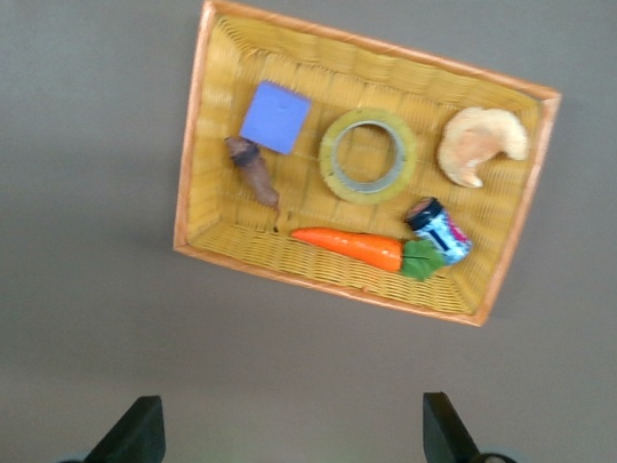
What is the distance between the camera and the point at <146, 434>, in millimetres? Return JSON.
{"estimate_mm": 136}
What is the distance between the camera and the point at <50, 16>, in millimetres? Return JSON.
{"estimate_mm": 539}
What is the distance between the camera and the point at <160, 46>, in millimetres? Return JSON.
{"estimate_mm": 540}
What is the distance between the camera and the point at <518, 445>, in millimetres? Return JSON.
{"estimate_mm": 644}
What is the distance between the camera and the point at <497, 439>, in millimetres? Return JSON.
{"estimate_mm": 644}
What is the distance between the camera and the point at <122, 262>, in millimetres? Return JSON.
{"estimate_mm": 611}
